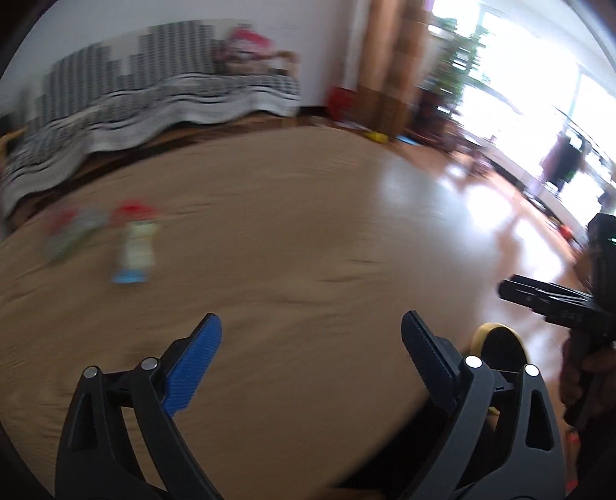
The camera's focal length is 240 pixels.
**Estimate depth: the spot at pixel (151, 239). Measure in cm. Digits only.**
23.5

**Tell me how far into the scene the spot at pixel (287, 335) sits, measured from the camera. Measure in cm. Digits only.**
19.1

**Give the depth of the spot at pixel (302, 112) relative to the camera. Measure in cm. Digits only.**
201.3

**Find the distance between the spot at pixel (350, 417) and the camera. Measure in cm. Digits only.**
14.8

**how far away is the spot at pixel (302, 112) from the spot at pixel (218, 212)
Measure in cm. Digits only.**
214.9

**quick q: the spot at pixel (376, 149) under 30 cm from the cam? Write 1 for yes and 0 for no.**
0

